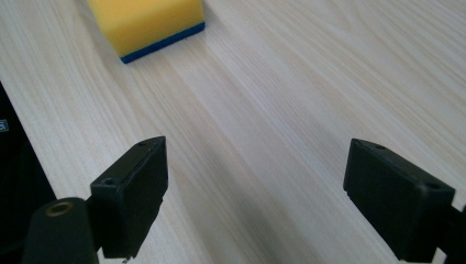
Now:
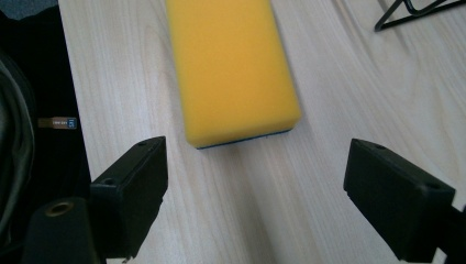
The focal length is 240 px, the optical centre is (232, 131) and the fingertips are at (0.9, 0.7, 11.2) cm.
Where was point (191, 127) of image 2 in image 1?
[103, 19]
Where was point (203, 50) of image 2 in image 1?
out of view
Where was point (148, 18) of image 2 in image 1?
out of view
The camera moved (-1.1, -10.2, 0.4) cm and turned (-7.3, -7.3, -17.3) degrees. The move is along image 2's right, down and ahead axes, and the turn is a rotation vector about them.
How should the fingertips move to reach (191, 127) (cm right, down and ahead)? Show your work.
In image 1: (103, 19)
Lens distortion: small
With the camera's turn undone = (103, 19) rotated by (7.3, 7.3, 17.3) degrees = (175, -44)
Shift in y = -44 - 127 = -171 px
Pixels from centre = -44 - 131 = -175 px
Depth = (focal length * move down - pixels from centre * move ahead) / shift = (240 * (-10.2) - (-175) * 0.4) / (-171) = (-2448 - (-70)) / (-171) = -2378 / (-171) = 13.9 cm
Right of the camera = (x - centre x) * depth / focal length = (191 - 232) * 13.9 / 240 = -2.4 cm
Down from the camera = (y - centre y) * depth / focal length = (127 - 131) * 13.9 / 240 = -0.2 cm
Offset = (right, down, depth) - fingertips = (-2.4, -0.2, 13.9) - (0.9, 0.7, 11.2) = (-3.3, -0.9, 2.7) cm
Between the fingers? no
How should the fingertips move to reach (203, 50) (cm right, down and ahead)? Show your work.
In image 1: out of view, so can't triangulate
Depth ≈ 15.1 cm
Right of the camera = (x - centre x) * depth / focal length = (203 - 232) * 15.1 / 240 = -1.8 cm
Down from the camera = (y - centre y) * depth / focal length = (50 - 131) * 15.1 / 240 = -5.1 cm
Offset = (right, down, depth) - fingertips = (-1.8, -5.1, 15.1) - (0.9, 0.7, 11.2) = (-2.7, -5.8, 3.9) cm
Between the fingers? no
